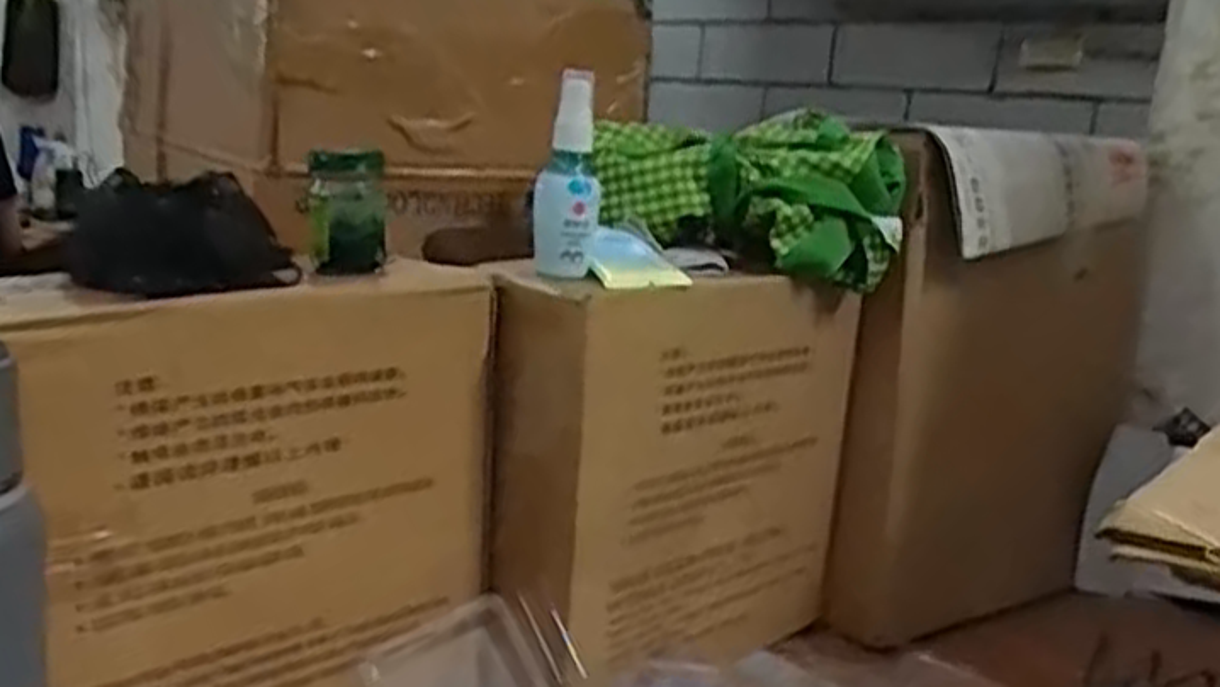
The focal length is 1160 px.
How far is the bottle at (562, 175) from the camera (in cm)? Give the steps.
Edges: (581, 70), (558, 279)
True span ≈ 12.5 cm
Span in the image = √((581 - 558)² + (279 - 70)²) = 210 px
Depth = focal length × true span / span in the image = 1160 × 12.5 / 210 = 69.0 cm
